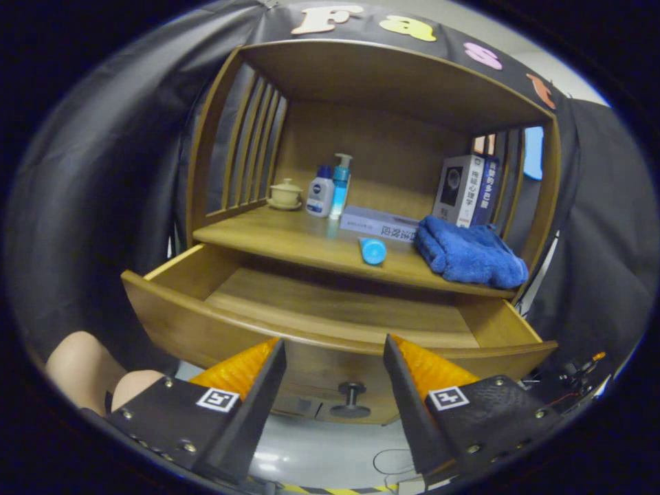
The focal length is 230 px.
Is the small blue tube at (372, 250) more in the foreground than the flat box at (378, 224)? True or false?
True
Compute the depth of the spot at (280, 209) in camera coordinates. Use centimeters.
About 53.7 centimetres
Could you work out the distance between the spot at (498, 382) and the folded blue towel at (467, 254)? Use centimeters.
About 25.2 centimetres
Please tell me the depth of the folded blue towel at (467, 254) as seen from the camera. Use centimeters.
About 27.3 centimetres
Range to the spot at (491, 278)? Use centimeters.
About 26.9 centimetres
